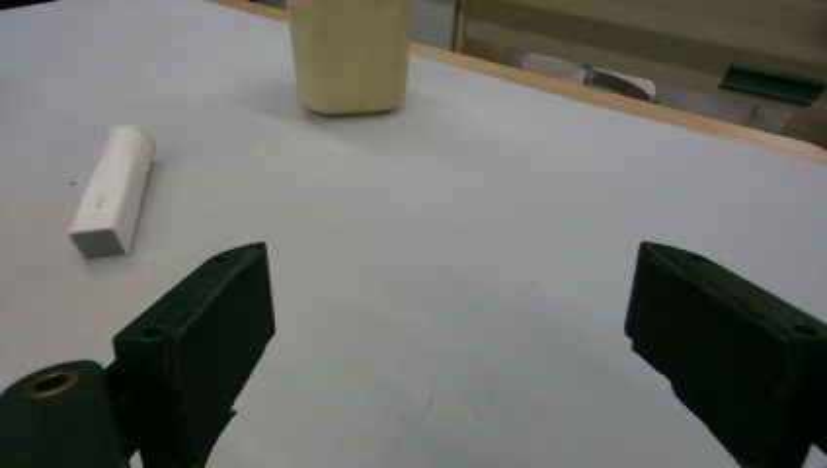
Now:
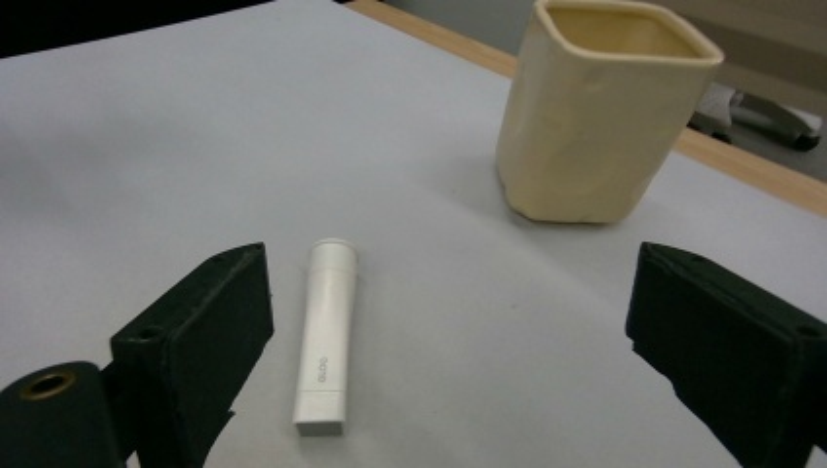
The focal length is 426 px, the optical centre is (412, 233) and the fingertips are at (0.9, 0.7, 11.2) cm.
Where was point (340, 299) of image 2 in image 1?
[125, 161]
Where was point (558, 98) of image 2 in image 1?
out of view
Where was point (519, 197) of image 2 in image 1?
[306, 95]
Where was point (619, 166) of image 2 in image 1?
[369, 49]
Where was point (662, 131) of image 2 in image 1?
[388, 11]
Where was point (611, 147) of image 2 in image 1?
[354, 31]
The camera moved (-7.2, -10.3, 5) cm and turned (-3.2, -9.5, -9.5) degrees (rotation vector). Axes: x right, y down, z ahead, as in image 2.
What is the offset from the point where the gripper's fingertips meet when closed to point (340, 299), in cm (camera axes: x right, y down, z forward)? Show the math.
In image 1: (125, 161)
Lens distortion: small
Corrected for the turn = (125, 161) rotated by (3.2, 9.5, 9.5) degrees = (231, 106)
Parallax in y = 106 − 299 = -193 px
Pixels from centre = 106 − 233 = -127 px
Depth = (focal length × move down − pixels from centre × move ahead) / parallax = (426 × (-10.3) − (-127) × 5) / (-193) = (-4387.8 − (-635)) / (-193) = -3752.8 / (-193) = 19.4 cm
Right of the camera = (x − centre x) × depth / focal length = (340 − 412) × 19.4 / 426 = -3.3 cm
Down from the camera = (y − centre y) × depth / focal length = (299 − 233) × 19.4 / 426 = 3.0 cm
From the fingertips = (right, down, depth) − fingertips = (-3.3, 3.0, 19.4) − (0.9, 0.7, 11.2) = (-4.2, 2.3, 8.2) cm
Would the fingertips close on that exact spot? no
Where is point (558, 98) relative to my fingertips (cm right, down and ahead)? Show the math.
In image 1: out of view, so can't triangulate
Depth by eye ≈ 20.6 cm
Right of the camera = (x − centre x) × depth / focal length = (558 − 412) × 20.6 / 426 = 7.1 cm
Down from the camera = (y − centre y) × depth / focal length = (98 − 233) × 20.6 / 426 = -6.5 cm
From the fingertips = (right, down, depth) − fingertips = (7.1, -6.5, 20.6) − (0.9, 0.7, 11.2) = (6.2, -7.2, 9.4) cm
Would the fingertips close on that exact spot? no
